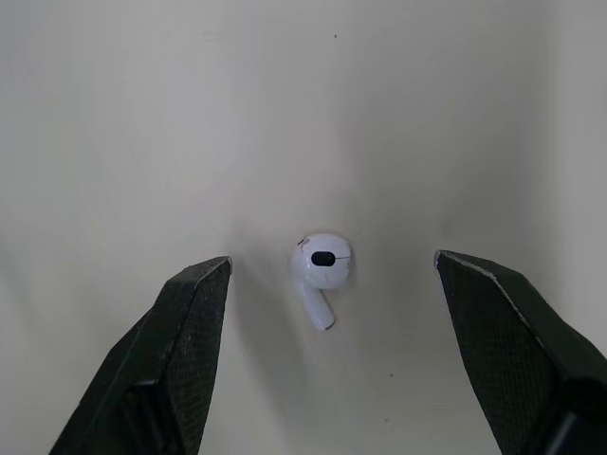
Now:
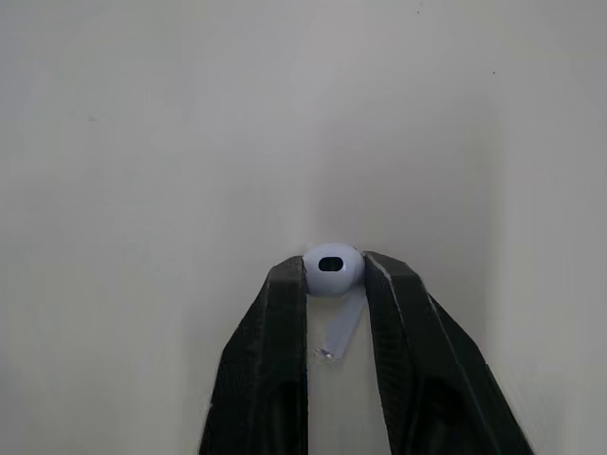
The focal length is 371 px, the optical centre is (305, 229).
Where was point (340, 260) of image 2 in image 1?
moved
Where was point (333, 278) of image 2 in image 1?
moved
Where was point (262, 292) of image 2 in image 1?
on the gripper
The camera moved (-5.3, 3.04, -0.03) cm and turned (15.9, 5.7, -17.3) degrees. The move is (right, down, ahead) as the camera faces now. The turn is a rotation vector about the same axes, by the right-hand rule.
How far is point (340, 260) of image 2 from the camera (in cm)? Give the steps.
Match in image 1: it moved, so can't triangulate
Depth by eye ≈ 9.2 cm
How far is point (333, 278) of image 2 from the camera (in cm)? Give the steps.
Match in image 1: it moved, so can't triangulate
Depth by eye ≈ 9.0 cm
